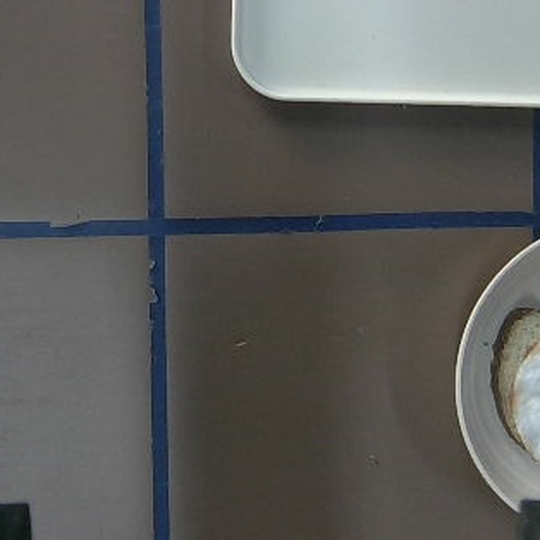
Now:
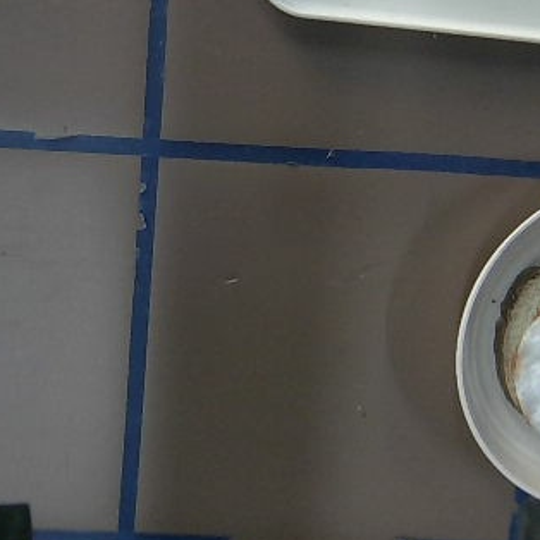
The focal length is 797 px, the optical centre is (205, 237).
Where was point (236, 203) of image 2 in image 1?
[239, 272]
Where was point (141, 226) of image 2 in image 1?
[153, 299]
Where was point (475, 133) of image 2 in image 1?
[452, 191]
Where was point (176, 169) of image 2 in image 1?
[181, 245]
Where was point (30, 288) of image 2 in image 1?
[54, 365]
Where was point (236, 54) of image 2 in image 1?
[228, 137]
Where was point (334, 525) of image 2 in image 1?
out of view
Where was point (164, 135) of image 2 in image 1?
[168, 214]
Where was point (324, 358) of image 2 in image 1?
[333, 411]
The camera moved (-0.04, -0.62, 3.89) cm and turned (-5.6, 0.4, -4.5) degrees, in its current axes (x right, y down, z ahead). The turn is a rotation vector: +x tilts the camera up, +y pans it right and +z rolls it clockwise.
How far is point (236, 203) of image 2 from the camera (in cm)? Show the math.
Match in image 1: (239, 272)
Lens distortion: small
With the camera's turn undone = (239, 272) rotated by (5.6, -0.4, 4.5) degrees = (234, 196)
Disparity in y = 196 − 203 = -7 px, too small to triangulate
Estimated depth ≈ 45.1 cm
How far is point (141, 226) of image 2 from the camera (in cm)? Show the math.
Match in image 1: (153, 299)
Lens distortion: small
With the camera's turn undone = (153, 299) rotated by (5.6, -0.4, 4.5) degrees = (146, 217)
Disparity in y = 217 − 226 = -9 px, too small to triangulate
Estimated depth ≈ 45.0 cm
